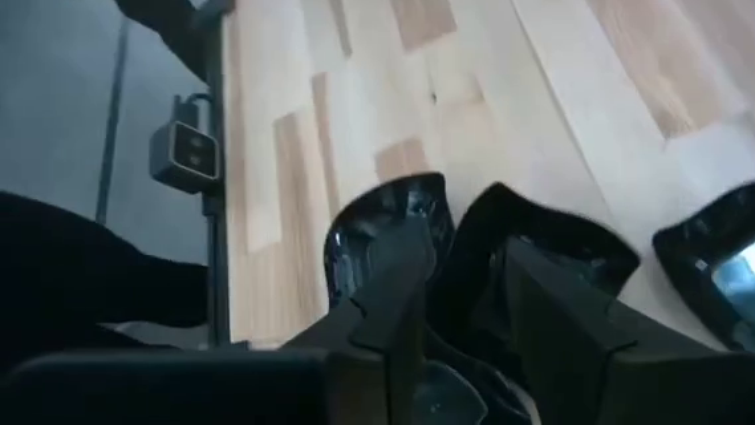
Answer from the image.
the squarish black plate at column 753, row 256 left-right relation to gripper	Right.
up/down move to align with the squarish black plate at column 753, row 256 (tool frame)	Down by 4.1 cm.
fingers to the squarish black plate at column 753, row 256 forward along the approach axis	7.2 cm.
